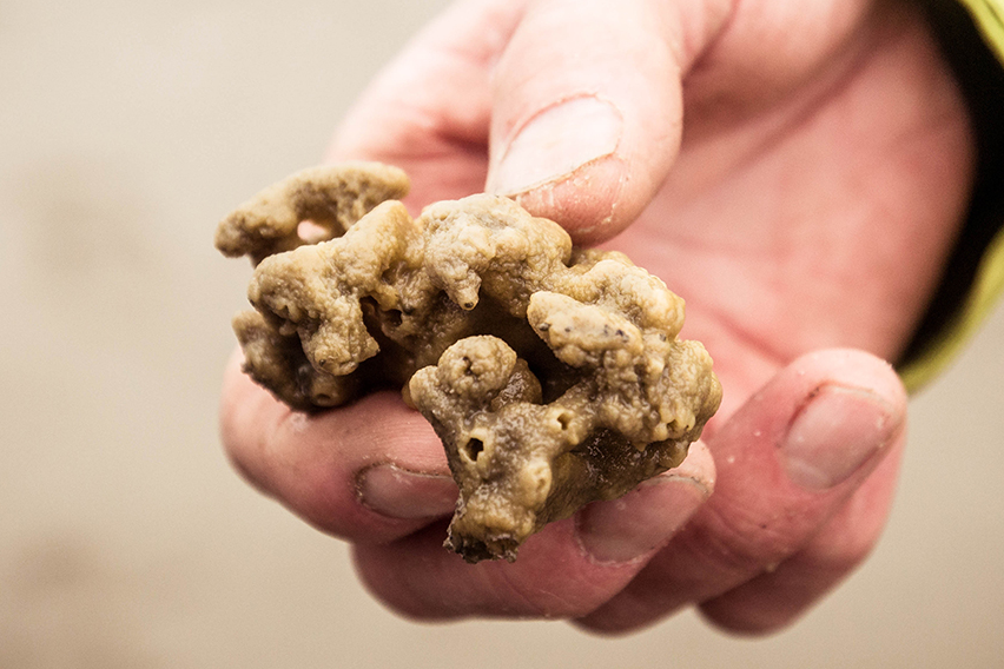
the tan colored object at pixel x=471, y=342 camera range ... 9.4 in
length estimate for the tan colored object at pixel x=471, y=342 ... 3.0 in
